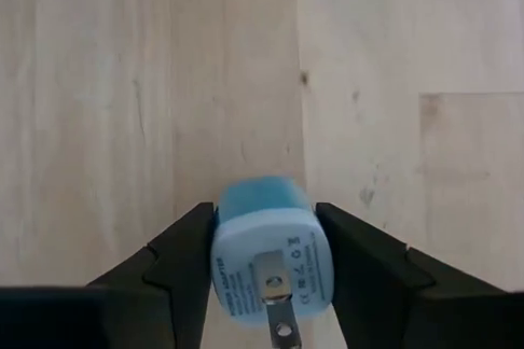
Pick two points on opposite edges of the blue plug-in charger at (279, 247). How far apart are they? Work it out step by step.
Physical size ≈ 2.8 cm
Edges: (211, 258), (326, 240)
Size in pixels = sqrt((326 - 211)^2 + (258 - 240)^2) = 116 px
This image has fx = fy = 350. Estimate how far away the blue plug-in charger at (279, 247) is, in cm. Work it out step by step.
Depth = focal length * physical size / size in pixels = 350 * 2.8 / 116 = 8.4 cm
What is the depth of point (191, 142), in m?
0.116
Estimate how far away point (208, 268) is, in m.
0.091
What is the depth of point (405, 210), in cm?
12.4
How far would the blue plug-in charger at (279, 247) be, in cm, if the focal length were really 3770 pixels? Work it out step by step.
Depth = focal length * physical size / size in pixels = 3770 * 2.8 / 116 = 91.0 cm
